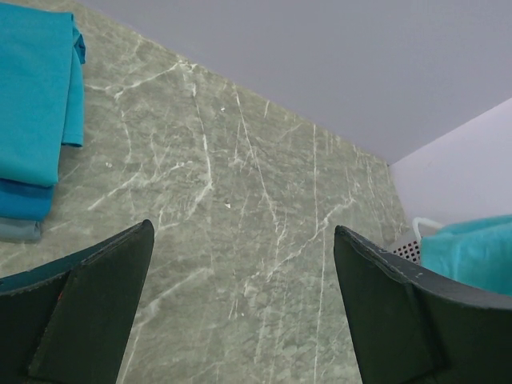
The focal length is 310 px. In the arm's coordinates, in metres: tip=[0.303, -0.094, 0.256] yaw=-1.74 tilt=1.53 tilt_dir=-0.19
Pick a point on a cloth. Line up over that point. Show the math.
Cloth: pixel (42, 43)
Going straight down, the gripper lands at: (97, 327)
Offset right in the picture ≈ -0.150 m
Offset up in the picture ≈ 0.224 m
Picture right, in the arm's axes = (cos(yaw), sin(yaw)) = (cos(-1.74), sin(-1.74)) = (-0.168, -0.986)
Picture up, in the arm's axes = (-sin(yaw), cos(yaw)) = (0.986, -0.168)
Move = offset right × picture right + offset up × picture up = -0.150 × (-0.168, -0.986) + 0.224 × (0.986, -0.168) = (0.246, 0.110) m
Goal = tip + move = (0.303, -0.094) + (0.246, 0.110) = (0.549, 0.016) m
Length of the move = √(0.246² + 0.110²) = 0.269 m
Already lined up (within 0.02 m)? 0.269 ≥ 0.02, so no
